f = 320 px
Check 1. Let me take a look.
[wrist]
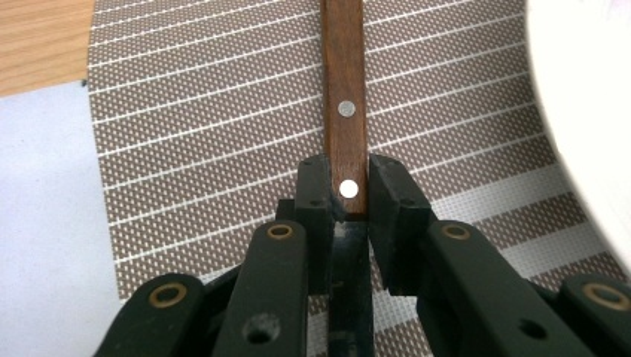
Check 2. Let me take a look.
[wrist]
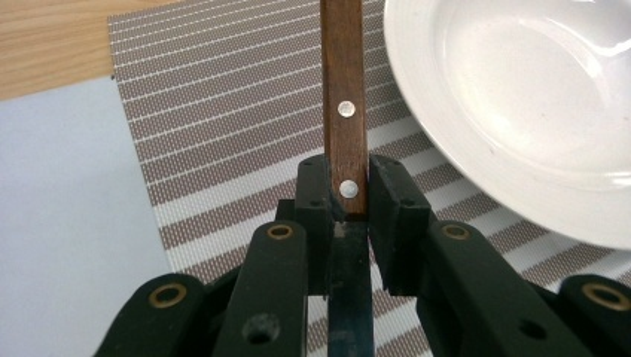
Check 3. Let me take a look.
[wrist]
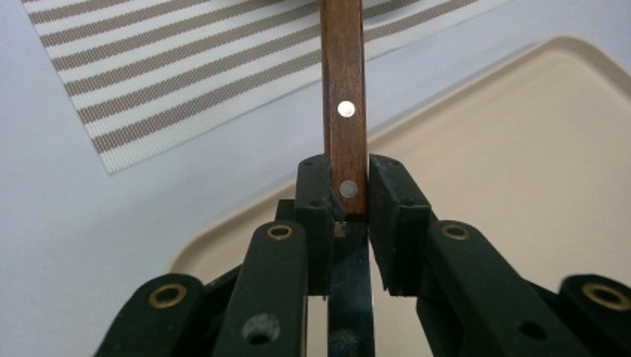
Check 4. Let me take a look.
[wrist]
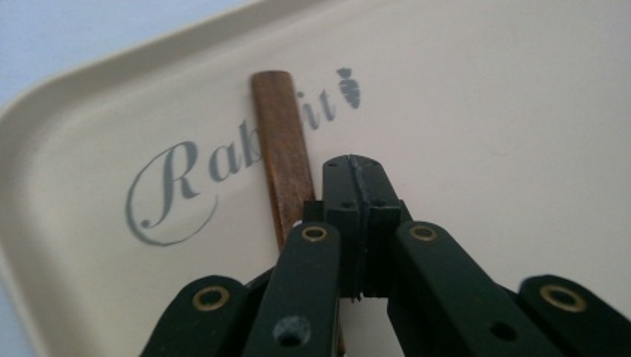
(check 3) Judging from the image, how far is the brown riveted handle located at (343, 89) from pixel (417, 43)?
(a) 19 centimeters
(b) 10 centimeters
(a) 19 centimeters
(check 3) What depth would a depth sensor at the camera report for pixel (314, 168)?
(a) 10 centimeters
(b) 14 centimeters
(a) 10 centimeters
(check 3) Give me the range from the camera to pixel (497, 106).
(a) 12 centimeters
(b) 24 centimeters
(b) 24 centimeters
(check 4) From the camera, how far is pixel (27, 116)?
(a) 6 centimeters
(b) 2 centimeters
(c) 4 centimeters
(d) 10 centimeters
(d) 10 centimeters
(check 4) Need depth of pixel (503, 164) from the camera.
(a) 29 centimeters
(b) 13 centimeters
(b) 13 centimeters
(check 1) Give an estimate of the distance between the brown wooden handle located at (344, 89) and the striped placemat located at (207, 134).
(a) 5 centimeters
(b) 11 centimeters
(a) 5 centimeters
